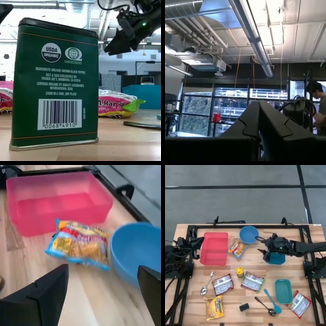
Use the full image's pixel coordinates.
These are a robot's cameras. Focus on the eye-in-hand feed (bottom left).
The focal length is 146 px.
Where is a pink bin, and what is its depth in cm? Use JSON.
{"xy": [59, 203], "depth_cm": 46.6}
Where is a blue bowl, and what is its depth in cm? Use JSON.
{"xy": [150, 261], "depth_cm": 33.1}
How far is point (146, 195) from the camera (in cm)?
237.7
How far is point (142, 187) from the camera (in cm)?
257.2
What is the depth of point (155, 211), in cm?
209.5
